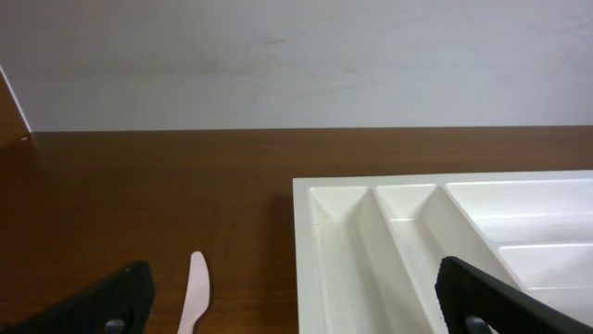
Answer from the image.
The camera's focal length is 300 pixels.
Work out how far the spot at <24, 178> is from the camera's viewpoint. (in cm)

46.9 cm.

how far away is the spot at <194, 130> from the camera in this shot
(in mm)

619 mm.

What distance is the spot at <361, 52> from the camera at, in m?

0.547 m.

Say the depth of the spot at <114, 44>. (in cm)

53.9 cm.

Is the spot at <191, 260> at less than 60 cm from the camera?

Yes.

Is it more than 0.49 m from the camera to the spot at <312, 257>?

No.

